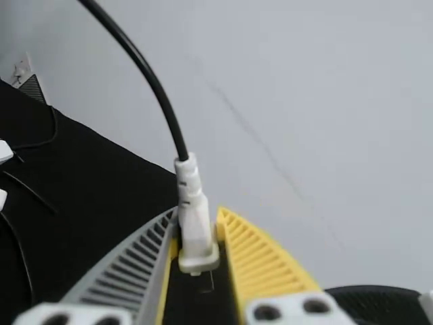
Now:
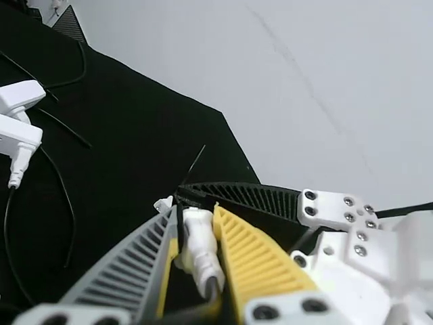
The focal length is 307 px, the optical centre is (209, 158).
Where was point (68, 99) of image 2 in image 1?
[36, 163]
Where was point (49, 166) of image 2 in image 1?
[9, 233]
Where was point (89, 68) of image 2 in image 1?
[61, 132]
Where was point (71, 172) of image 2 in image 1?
[32, 242]
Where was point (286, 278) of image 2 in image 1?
on the gripper
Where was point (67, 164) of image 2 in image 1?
[28, 232]
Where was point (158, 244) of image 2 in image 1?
on the gripper
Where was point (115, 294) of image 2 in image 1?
on the gripper
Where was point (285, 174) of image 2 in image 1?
hidden
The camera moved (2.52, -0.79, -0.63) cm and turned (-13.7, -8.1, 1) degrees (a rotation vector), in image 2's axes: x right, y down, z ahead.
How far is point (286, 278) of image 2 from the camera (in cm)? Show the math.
Same point in image 1: it moves with the camera, so can't triangulate
Depth: about 8.5 cm
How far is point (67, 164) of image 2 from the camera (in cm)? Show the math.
Same point in image 1: (28, 232)
Lens distortion: small
With the camera's turn undone = (28, 232) rotated by (13.7, 8.1, -1) degrees = (87, 157)
Disparity in x = 87 - 67 = 20 px
Pixels from centre = 87 - 209 = -122 px
Depth = (focal length * move right - pixels from centre * move ahead) / disparity = (307 * 2.52 - (-122) * (-0.63)) / 20 = (773.64 - 76.86) / 20 = 696.78 / 20 = 34.8 cm
